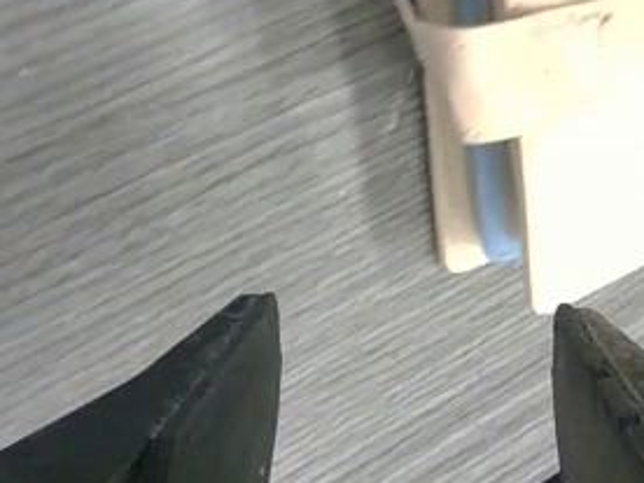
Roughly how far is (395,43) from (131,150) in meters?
0.062

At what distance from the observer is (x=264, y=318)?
0.138m

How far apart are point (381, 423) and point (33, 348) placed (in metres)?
0.086

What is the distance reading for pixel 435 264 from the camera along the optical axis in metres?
0.243

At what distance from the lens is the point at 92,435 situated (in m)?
0.095

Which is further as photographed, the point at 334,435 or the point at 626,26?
the point at 334,435

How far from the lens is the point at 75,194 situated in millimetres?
202

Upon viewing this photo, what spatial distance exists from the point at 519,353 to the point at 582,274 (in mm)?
54

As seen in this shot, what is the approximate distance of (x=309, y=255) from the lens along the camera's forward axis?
0.228m

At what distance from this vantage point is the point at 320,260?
0.753ft

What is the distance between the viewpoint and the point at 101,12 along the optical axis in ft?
0.636

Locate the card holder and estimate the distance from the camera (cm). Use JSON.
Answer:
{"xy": [579, 36], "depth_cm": 19.3}

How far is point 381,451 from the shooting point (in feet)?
0.830

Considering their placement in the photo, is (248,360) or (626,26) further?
(626,26)

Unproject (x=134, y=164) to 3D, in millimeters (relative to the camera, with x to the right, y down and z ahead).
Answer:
(-37, -16, 206)

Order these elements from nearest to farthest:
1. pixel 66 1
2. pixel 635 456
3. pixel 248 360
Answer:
1. pixel 635 456
2. pixel 248 360
3. pixel 66 1

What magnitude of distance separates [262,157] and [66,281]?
0.153 feet

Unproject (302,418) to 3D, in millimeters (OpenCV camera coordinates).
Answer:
(-4, 41, 240)
